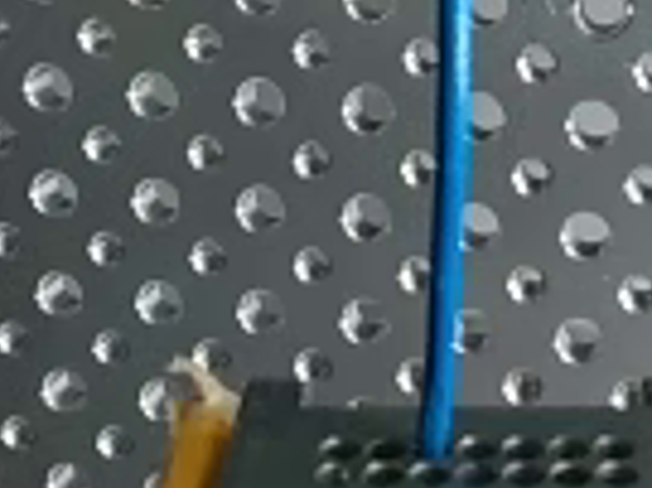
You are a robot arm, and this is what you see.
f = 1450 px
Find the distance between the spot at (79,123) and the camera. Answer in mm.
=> 272
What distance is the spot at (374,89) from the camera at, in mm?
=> 256
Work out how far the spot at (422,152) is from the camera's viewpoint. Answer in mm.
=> 258
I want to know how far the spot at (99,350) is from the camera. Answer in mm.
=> 285
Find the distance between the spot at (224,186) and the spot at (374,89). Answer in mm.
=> 34
